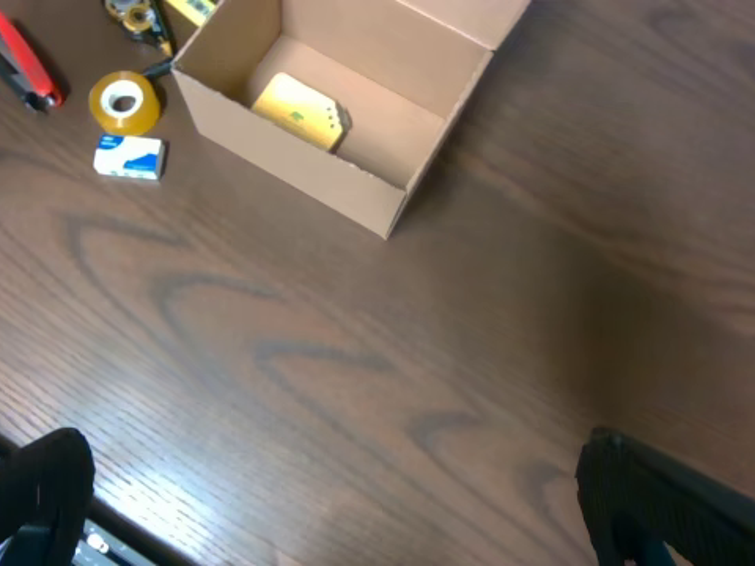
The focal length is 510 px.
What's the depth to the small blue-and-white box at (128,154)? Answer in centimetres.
42.8cm
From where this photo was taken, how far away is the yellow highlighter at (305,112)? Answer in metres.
0.442m
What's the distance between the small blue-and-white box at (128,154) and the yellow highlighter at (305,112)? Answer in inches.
6.1in
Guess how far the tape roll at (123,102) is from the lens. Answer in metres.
0.446m
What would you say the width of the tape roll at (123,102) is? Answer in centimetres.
5.8cm
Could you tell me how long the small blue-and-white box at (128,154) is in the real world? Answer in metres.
0.059m
